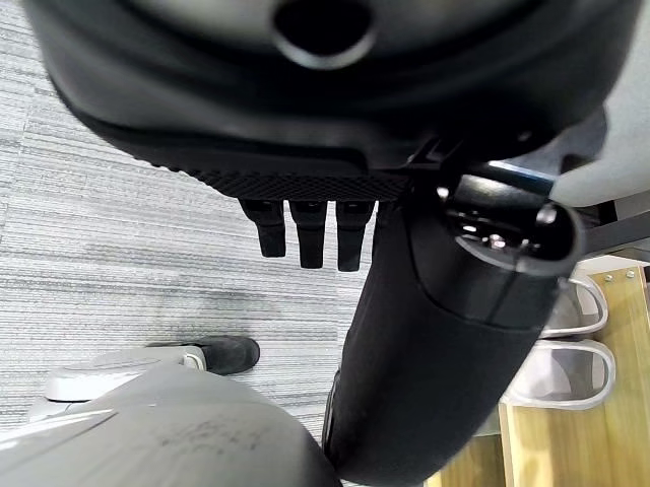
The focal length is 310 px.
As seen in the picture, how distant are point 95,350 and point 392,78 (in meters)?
0.61

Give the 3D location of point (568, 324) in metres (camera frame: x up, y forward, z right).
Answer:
(-0.092, 0.411, 0.303)

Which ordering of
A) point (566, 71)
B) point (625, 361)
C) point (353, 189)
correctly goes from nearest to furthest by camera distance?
point (566, 71), point (353, 189), point (625, 361)

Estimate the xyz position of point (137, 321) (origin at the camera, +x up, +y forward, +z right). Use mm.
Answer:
(-107, 501, -328)

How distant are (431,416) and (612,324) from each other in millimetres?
550

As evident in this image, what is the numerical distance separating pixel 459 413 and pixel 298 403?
56.6 centimetres

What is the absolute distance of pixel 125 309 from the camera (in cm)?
49.8

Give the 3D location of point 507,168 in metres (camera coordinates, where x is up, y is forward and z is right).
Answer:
(0.016, 0.056, 0.030)

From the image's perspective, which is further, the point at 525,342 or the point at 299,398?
the point at 299,398

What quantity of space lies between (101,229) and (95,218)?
0.065 ft

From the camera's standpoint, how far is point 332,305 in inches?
24.32

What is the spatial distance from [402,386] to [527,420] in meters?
0.45

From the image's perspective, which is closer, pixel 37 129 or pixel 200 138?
pixel 200 138

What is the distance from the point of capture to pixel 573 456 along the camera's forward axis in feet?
1.36

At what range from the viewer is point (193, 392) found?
143 millimetres

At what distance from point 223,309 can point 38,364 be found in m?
0.27

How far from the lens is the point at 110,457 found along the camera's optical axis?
0.244 ft

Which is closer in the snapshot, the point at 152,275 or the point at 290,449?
the point at 290,449

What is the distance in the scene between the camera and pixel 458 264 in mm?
50

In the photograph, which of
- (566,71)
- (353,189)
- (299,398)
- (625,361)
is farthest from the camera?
(299,398)

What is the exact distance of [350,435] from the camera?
0.264 feet

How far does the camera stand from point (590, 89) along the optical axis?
4.8 centimetres

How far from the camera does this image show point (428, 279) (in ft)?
0.17
